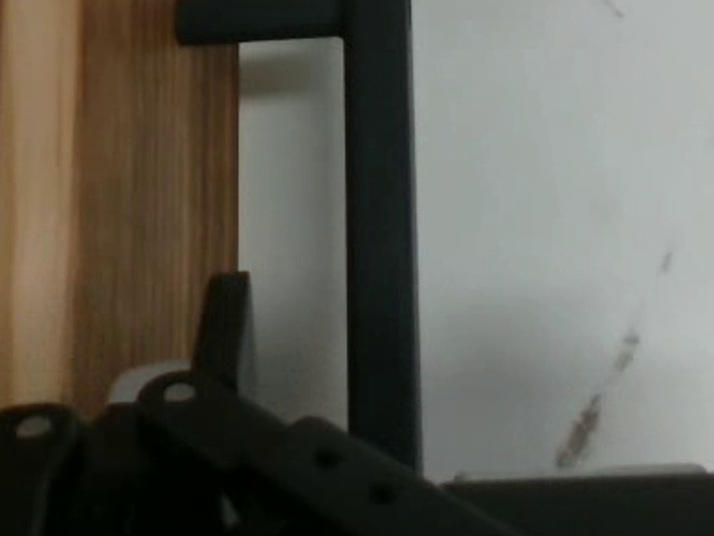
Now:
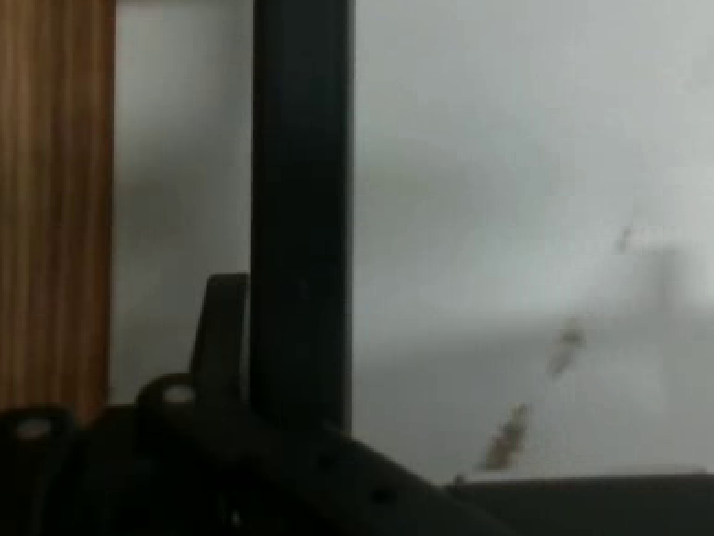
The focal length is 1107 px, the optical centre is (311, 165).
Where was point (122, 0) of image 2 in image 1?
[243, 97]
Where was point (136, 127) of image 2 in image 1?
[255, 189]
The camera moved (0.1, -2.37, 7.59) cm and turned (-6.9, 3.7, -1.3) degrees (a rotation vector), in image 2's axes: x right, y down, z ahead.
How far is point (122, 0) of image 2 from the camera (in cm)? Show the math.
Same point in image 1: (243, 97)
Lens distortion: small
With the camera's turn undone = (243, 97) rotated by (6.9, -3.7, 1.3) degrees = (172, -42)
Shift in x = 172 - 122 = 50 px
Pixels from centre = 172 - 311 = -139 px
Depth = (focal length × move right - pixels from centre × move ahead) / shift = (1107 × 0.1 - (-139) × 7.59) / 50 = (110.7 - (-1055.01)) / 50 = 1165.71 / 50 = 23.3 cm
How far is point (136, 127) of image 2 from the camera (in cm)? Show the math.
Same point in image 1: (255, 189)
Lens distortion: small
With the camera's turn undone = (255, 189) rotated by (6.9, -3.7, 1.3) degrees = (183, 53)
Shift in y = 53 - 127 = -74 px
Pixels from centre = 53 - 165 = -112 px
Depth = (focal length × move down - pixels from centre × move ahead) / shift = (1107 × (-2.37) - (-112) × 7.59) / (-74) = (-2623.59 - (-850.08)) / (-74) = -1773.51 / (-74) = 24.0 cm
